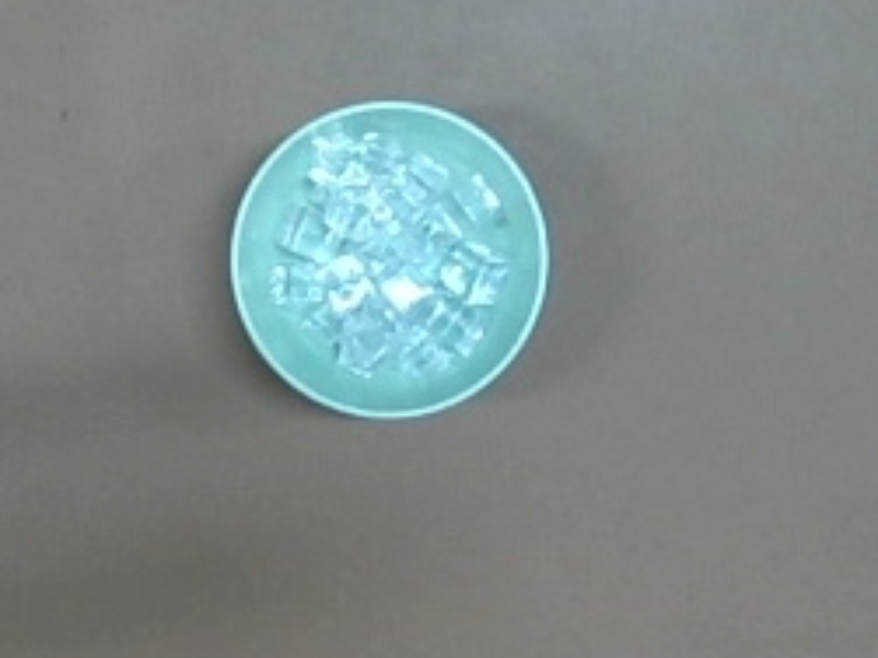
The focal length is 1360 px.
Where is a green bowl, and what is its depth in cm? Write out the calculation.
Position in the image: (306, 355)
Edges: (232, 260), (547, 260)
Size in pixels = 547 - 232 = 315 px
Actual size: about 13.7 cm
Depth = focal length * actual size / size in pixels = 1360 * 13.7 / 315 = 59.1 cm
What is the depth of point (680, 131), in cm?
61.6
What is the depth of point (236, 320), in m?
0.632
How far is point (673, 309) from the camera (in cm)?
63.1
